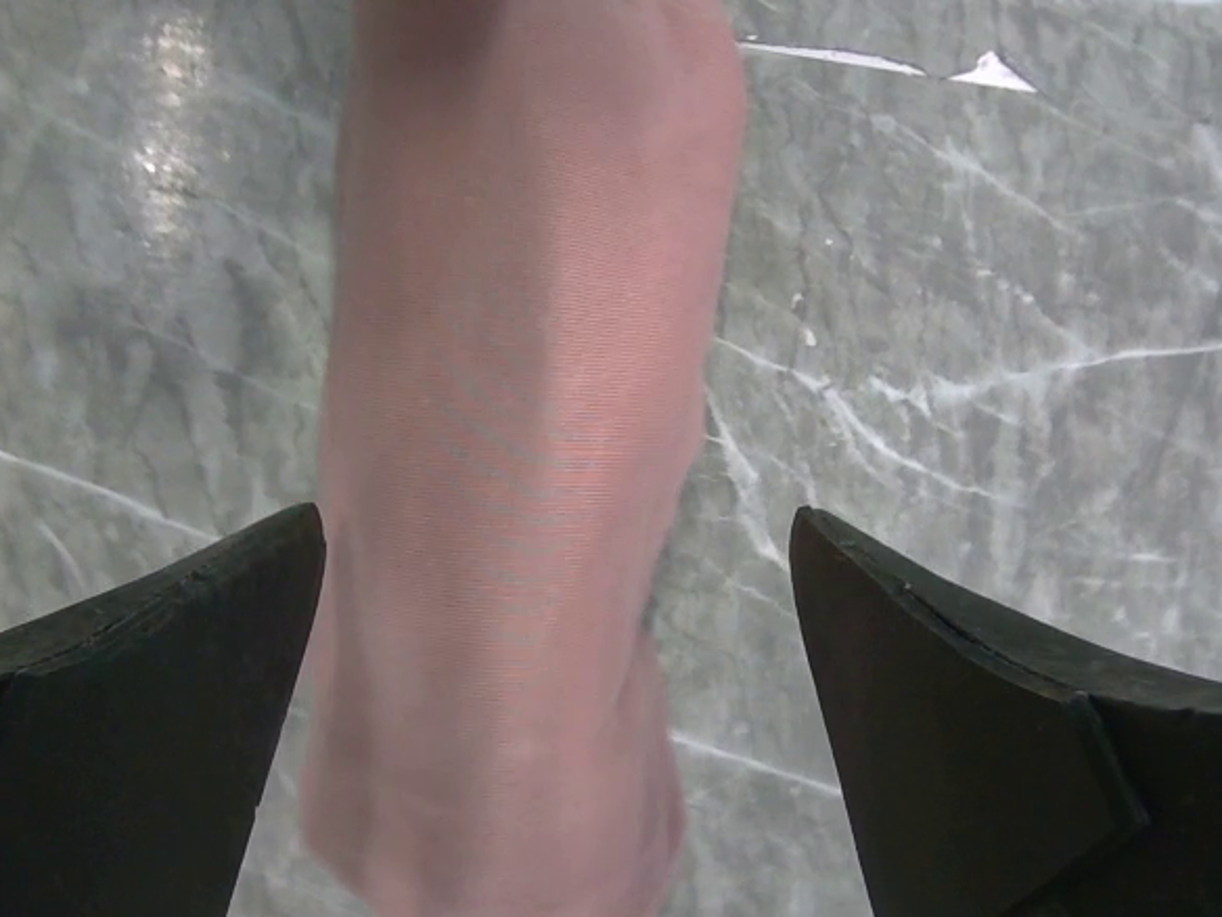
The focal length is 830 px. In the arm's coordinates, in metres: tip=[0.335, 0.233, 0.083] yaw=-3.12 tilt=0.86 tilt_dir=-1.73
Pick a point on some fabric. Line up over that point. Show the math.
Fabric: at (538, 147)
Where the gripper would land: (545, 522)
Offset right in the picture: about -0.003 m
Offset up in the picture: about 0.068 m
Picture right, in the arm's axes = (cos(yaw), sin(yaw)) = (cos(-3.12), sin(-3.12)) = (-1.000, -0.022)
Picture up, in the arm's axes = (-sin(yaw), cos(yaw)) = (0.022, -1.000)
Move = offset right * picture right + offset up * picture up = -0.003 * (-1.000, -0.022) + 0.068 * (0.022, -1.000) = (0.004, -0.068) m
Goal = tip + move = (0.335, 0.233) + (0.004, -0.068) = (0.339, 0.165) m
Length of the move = sqrt(0.004^2 + (-0.068)^2) = 0.068 m
Already lined up (within 0.02 m)? 0.068 >= 0.02, so no
